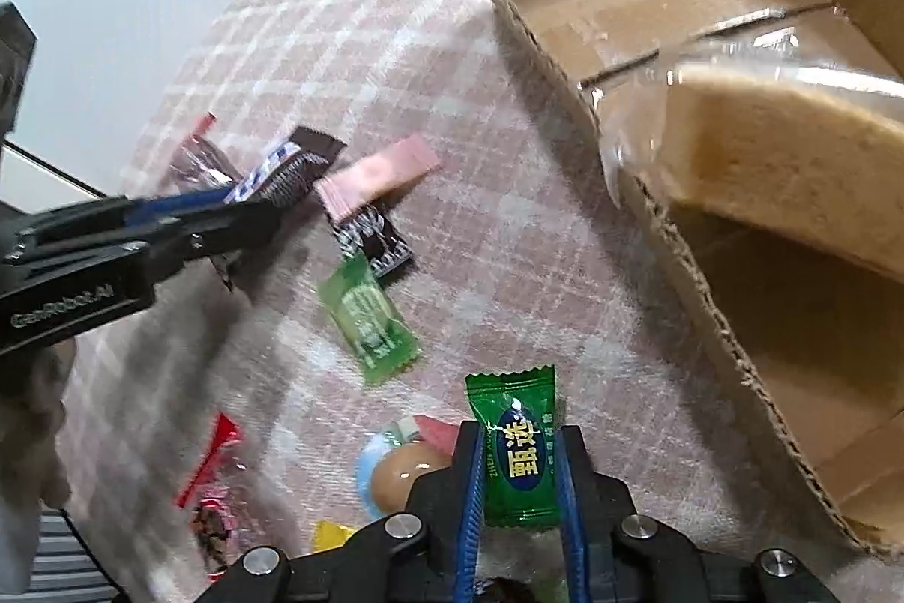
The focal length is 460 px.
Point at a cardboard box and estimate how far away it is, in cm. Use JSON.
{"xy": [884, 400], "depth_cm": 11.1}
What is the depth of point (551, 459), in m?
0.120
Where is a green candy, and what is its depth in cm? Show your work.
Pixel: (517, 403)
Opposite edges: (509, 374), (528, 527)
Apparent span = √((528 − 509)² + (527 − 374)²) = 154 px
Physical span ≈ 4.4 cm
Depth = focal length × physical span / apparent span = 460 × 4.4 / 154 = 13.1 cm
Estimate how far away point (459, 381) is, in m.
0.153
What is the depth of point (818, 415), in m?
0.117
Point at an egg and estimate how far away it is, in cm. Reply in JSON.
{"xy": [405, 464], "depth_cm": 13.8}
